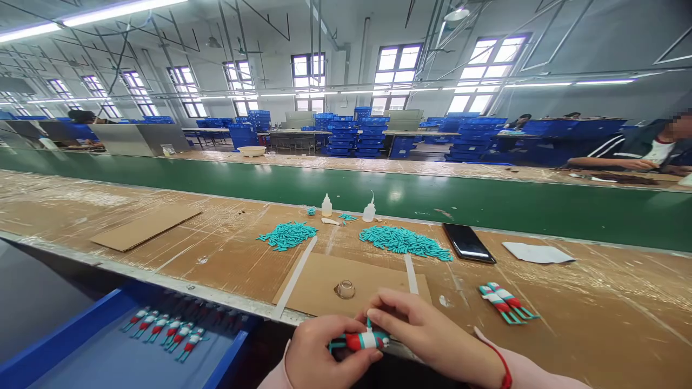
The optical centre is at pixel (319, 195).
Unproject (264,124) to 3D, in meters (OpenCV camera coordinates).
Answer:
(-1.535, -2.644, 4.726)

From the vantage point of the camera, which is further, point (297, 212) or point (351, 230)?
point (297, 212)

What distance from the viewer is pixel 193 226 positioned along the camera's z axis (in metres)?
0.57

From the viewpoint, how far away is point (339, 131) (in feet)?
12.26

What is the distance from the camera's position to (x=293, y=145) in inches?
189.03

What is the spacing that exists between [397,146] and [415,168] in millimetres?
3414

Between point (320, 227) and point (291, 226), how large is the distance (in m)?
0.09

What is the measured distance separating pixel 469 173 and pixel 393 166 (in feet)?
1.51

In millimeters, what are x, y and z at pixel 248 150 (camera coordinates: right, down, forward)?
(-666, -570, 1602)

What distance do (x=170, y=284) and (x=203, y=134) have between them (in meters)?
8.48

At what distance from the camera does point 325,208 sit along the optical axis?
23.32 inches

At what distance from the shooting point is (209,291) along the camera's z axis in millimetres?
356

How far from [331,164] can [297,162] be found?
0.29m

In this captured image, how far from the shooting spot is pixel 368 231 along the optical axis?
521 millimetres

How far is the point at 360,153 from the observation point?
3.79 meters

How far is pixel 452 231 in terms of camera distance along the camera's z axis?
532 millimetres

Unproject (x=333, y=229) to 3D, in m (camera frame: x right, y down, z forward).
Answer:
(0.045, 0.140, 0.542)

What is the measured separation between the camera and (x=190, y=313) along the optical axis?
1.667 ft

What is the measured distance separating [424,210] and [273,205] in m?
0.60
